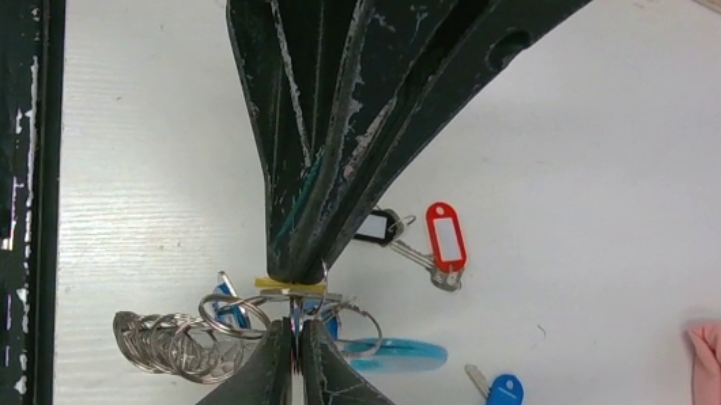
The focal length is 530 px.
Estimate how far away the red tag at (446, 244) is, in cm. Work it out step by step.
True span ≈ 4.9 cm
Edge pixels: (438, 202), (453, 273)
Span in the image = √((453 − 438)² + (273 − 202)²) = 73 px
Depth = focal length × true span / span in the image = 530 × 4.9 / 73 = 35.6 cm
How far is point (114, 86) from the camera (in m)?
0.330
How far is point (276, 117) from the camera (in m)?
0.142
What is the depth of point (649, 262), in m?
0.384
